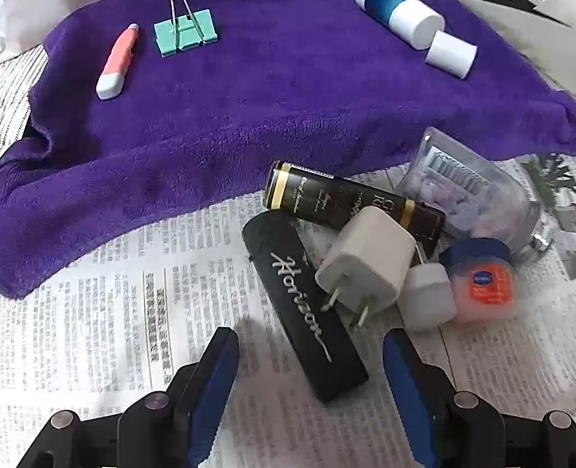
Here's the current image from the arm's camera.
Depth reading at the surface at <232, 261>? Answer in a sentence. The surface at <232, 261> lies at roughly 14.0 centimetres from the camera.
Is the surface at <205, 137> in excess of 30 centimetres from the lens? No
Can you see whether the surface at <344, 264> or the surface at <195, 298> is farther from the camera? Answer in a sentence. Of the surface at <344, 264> and the surface at <195, 298>, the camera is farther from the surface at <195, 298>.
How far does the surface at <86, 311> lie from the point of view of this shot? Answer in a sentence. The surface at <86, 311> has a depth from the camera of 12.6 centimetres.
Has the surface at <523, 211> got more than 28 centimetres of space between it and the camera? No
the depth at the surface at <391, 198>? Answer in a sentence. From the lens, the surface at <391, 198> is about 13.5 centimetres away.
